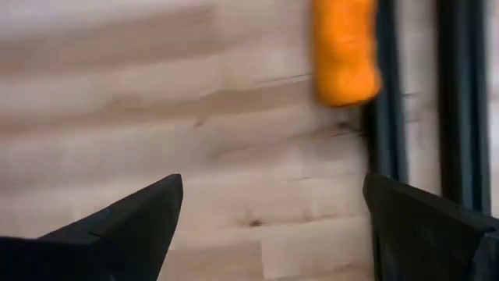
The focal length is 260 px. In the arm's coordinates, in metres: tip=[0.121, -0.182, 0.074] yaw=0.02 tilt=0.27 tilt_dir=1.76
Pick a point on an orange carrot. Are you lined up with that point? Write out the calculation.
Orange carrot: at (342, 51)
Going straight down, the gripper lands at: (274, 154)
Gap right in the image ≈ 0.042 m
Gap up in the image ≈ 0.070 m
Image right, in the arm's axes = (cos(yaw), sin(yaw)) = (cos(0.02), sin(0.02)) = (1.000, 0.020)
Image up, in the arm's axes = (-sin(yaw), cos(yaw)) = (-0.020, 1.000)
Move = gap right × image right + gap up × image up = 0.042 × (1.000, 0.020) + 0.070 × (-0.020, 1.000) = (0.041, 0.071) m
Target = tip + move = (0.121, -0.182) + (0.041, 0.071) = (0.162, -0.111) m
Length of the move = √(0.041² + 0.071²) = 0.082 m
Lined up (within 0.02 m)? 0.082 ≥ 0.02, so no
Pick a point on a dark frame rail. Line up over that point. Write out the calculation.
Dark frame rail: at (460, 93)
Going straight down, the gripper lands at: (274, 154)
Gap right in the image ≈ 0.129 m
Gap up in the image ≈ 0.045 m
Image right, in the arm's axes = (cos(yaw), sin(yaw)) = (cos(0.02), sin(0.02)) = (1.000, 0.020)
Image up, in the arm's axes = (-sin(yaw), cos(yaw)) = (-0.020, 1.000)
Move = gap right × image right + gap up × image up = 0.129 × (1.000, 0.020) + 0.045 × (-0.020, 1.000) = (0.128, 0.048) m
Target = tip + move = (0.121, -0.182) + (0.128, 0.048) = (0.249, -0.134) m
Length of the move = √(0.128² + 0.048²) = 0.137 m
Already lined up (within 0.02 m)? 0.137 ≥ 0.02, so no
